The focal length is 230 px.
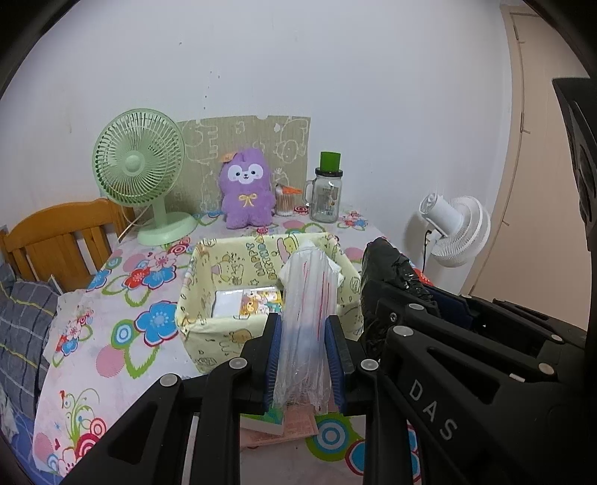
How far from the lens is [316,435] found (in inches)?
7.15

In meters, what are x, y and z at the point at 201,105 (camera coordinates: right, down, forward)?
(-0.268, -0.422, 0.474)

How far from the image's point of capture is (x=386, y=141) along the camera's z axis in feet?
2.145

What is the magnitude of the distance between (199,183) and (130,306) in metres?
0.418

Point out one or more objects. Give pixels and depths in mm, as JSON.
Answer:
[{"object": "mint-green desk fan", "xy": [140, 168], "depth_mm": 337}, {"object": "green lid", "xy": [330, 162], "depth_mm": 527}, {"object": "yellow bow", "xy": [248, 197], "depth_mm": 531}, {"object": "colourful cartoon-printed packet", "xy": [261, 302], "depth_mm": 299}, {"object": "white flat packet", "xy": [227, 303], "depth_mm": 321}]

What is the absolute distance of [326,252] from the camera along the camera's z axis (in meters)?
0.331

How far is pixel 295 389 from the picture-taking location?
9.1 centimetres

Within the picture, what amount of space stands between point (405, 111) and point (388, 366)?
0.830m

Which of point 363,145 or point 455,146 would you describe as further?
point 455,146

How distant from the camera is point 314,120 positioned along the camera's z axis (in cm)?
57.6

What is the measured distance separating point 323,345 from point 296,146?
625mm

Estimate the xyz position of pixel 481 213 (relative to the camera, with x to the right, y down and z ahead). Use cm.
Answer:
(60.6, -16.0, 58.5)

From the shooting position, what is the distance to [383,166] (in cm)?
70.2

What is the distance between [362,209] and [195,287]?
2.177 feet

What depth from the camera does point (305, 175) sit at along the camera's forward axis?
665 mm

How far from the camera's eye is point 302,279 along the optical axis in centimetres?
13.9

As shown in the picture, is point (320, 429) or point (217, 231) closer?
point (320, 429)

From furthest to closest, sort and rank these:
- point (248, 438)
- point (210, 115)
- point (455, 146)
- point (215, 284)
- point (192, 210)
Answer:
point (455, 146) > point (192, 210) > point (210, 115) > point (215, 284) > point (248, 438)
